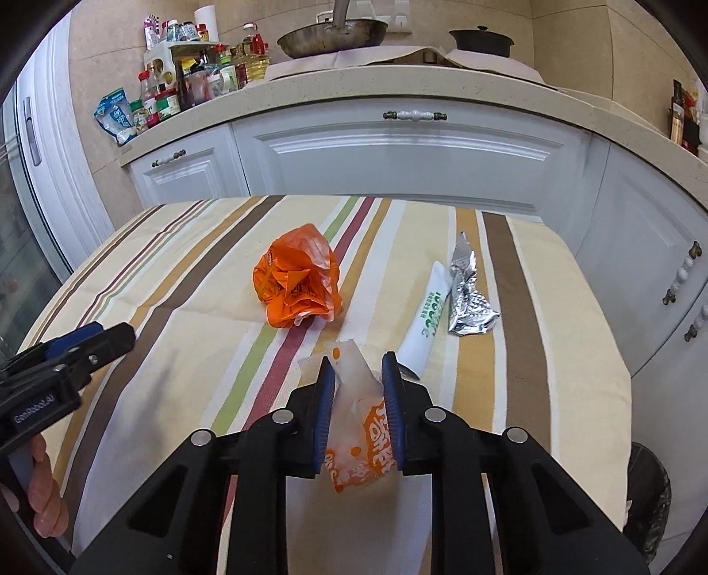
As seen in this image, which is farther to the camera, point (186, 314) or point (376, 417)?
point (186, 314)

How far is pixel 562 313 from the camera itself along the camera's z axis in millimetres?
166

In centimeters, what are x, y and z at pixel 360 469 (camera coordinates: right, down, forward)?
(0.1, 7.5, 10.2)

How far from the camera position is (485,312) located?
164 mm

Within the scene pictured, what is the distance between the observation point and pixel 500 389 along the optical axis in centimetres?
13.4

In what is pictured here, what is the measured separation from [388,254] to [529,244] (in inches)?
5.82

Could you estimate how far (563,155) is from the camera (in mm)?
404

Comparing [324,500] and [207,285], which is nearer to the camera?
[324,500]

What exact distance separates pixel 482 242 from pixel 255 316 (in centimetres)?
21.1

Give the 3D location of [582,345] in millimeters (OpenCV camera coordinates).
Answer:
(162, 34, 143)

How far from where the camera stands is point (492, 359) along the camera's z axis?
0.15m

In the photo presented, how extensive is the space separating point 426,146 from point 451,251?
0.35 m

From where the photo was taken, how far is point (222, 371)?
6.23 inches

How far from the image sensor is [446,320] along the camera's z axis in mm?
174

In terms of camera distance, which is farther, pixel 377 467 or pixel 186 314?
pixel 186 314

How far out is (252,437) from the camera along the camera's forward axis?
0.217 ft

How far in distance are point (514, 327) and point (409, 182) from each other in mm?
448
